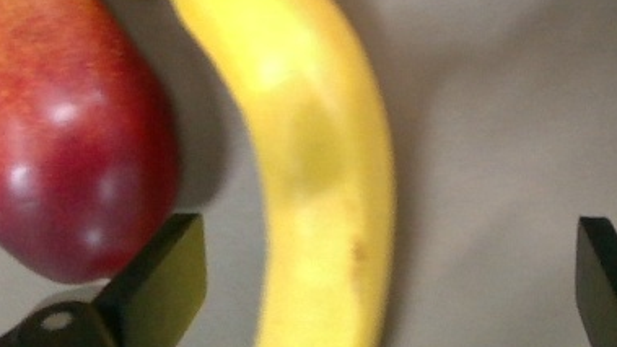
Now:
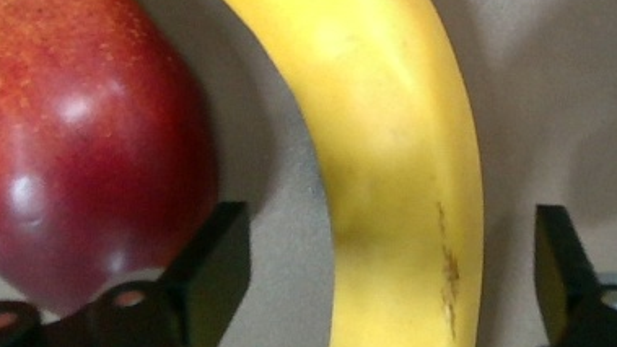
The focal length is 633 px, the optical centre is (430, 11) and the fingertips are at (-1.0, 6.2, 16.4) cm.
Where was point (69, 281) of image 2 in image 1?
[55, 251]
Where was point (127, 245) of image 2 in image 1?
[105, 223]
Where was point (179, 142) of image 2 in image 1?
[149, 141]
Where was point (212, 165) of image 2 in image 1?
[175, 159]
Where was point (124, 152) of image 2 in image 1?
[104, 149]
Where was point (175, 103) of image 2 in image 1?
[146, 110]
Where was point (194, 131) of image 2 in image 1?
[161, 133]
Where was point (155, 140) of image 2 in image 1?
[129, 140]
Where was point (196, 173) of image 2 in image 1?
[162, 166]
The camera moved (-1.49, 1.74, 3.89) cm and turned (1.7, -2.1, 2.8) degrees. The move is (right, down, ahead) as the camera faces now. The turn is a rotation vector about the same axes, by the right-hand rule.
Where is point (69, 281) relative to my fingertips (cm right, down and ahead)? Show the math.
In image 1: (55, 251)
Lens distortion: small
Without the rotation = (55, 251) rotated by (-1.7, 2.1, -2.8) degrees = (94, 285)
Shift in x = 94 − 69 = 25 px
Pixels from centre = 94 − 430 = -336 px
Depth = (focal length × move right − pixels from centre × move ahead) / shift = (633 × (-1.49) − (-336) × 3.89) / 25 = (-943.17 − (-1307.04)) / 25 = 363.87 / 25 = 14.6 cm
Right of the camera = (x − centre x) × depth / focal length = (69 − 430) × 14.6 / 633 = -8.3 cm
Down from the camera = (y − centre y) × depth / focal length = (281 − 11) × 14.6 / 633 = 6.2 cm
Offset = (right, down, depth) − fingertips = (-8.3, 6.2, 14.6) − (-1.0, 6.2, 16.4) = (-7.3, 0.0, -1.8) cm
Between the fingers? no
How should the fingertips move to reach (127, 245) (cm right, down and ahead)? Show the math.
In image 1: (105, 223)
Lens distortion: small, but there's too little parallax to triangulate reliably
Depth ≈ 14.7 cm
Right of the camera = (x − centre x) × depth / focal length = (127 − 430) × 14.7 / 633 = -7.0 cm
Down from the camera = (y − centre y) × depth / focal length = (245 − 11) × 14.7 / 633 = 5.4 cm
Offset = (right, down, depth) − fingertips = (-7.0, 5.4, 14.7) − (-1.0, 6.2, 16.4) = (-6.0, -0.8, -1.7) cm
Between the fingers? no
